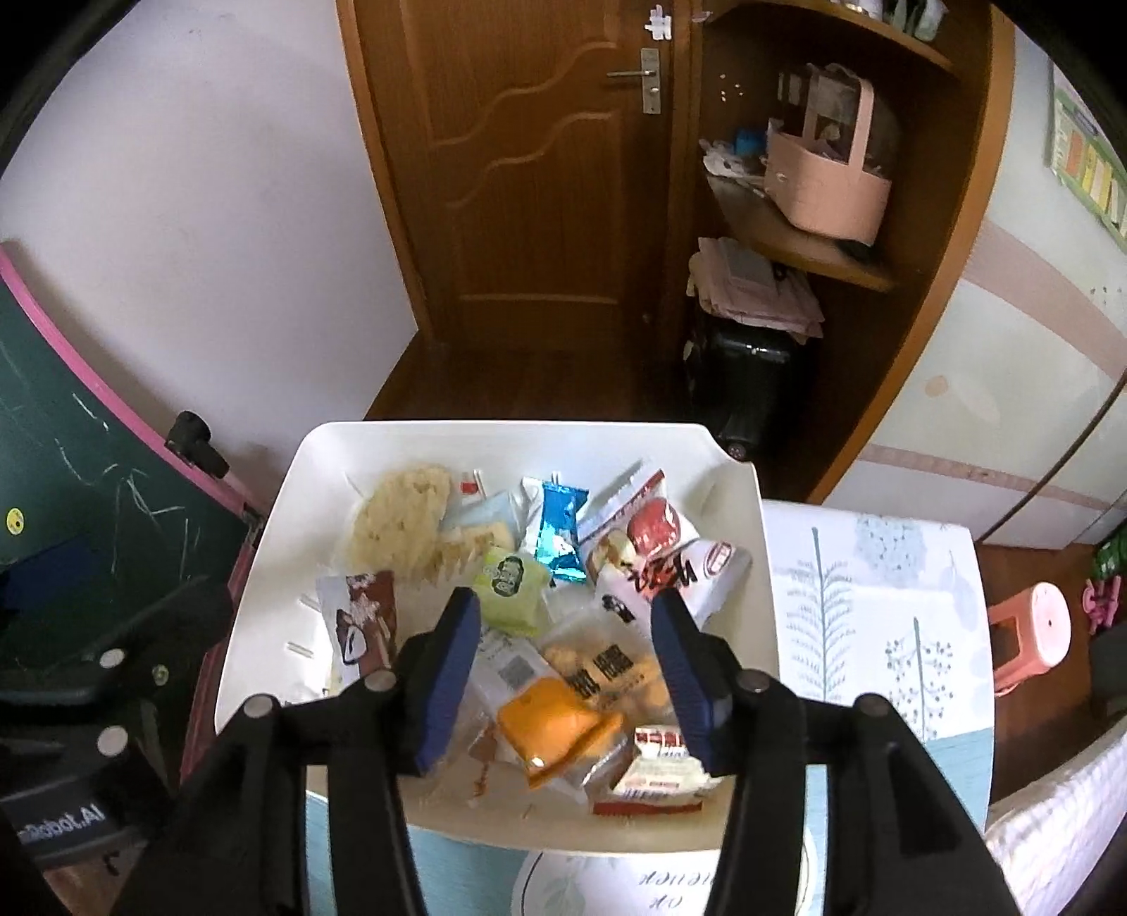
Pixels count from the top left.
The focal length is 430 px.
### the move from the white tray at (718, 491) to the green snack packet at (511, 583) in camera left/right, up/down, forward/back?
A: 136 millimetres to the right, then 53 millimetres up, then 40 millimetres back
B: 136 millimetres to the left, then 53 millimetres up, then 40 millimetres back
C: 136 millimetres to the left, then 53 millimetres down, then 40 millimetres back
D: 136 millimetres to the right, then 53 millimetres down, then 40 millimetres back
C

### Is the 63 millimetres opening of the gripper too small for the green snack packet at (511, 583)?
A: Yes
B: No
B

